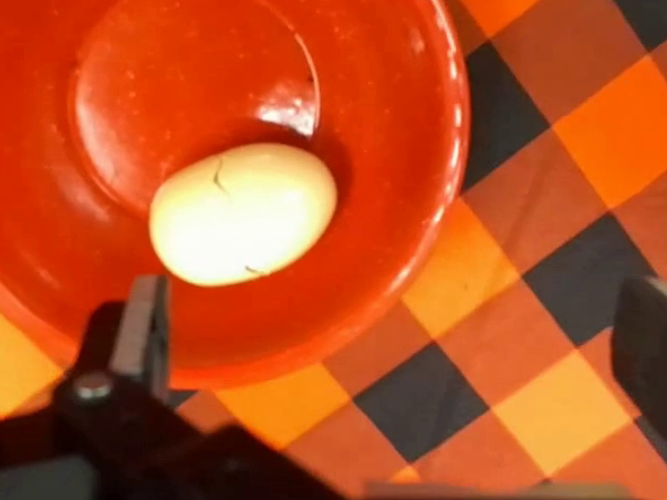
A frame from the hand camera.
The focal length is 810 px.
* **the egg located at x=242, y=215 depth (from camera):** 259 mm
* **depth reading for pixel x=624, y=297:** 166 mm
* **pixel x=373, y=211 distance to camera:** 273 mm
